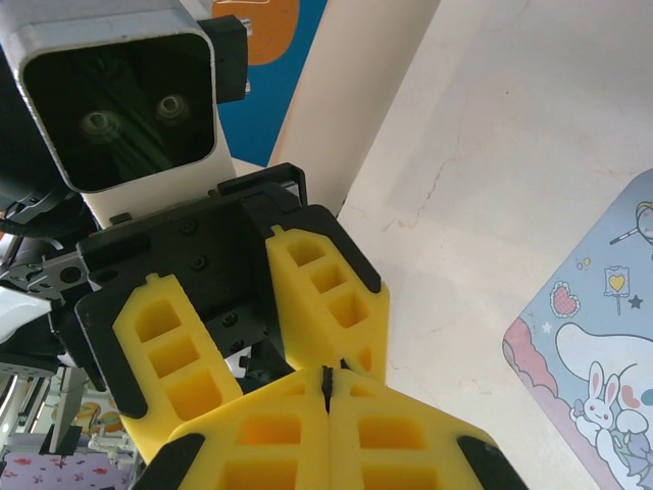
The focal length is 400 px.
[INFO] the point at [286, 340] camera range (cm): 14.6
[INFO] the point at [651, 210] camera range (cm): 18.3
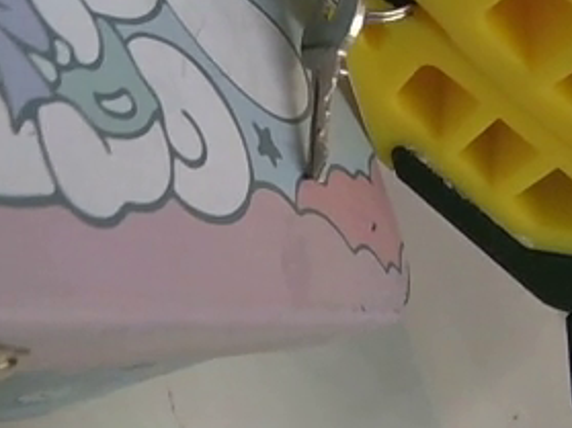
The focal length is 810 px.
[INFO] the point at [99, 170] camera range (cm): 6.8
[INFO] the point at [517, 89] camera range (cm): 11.3
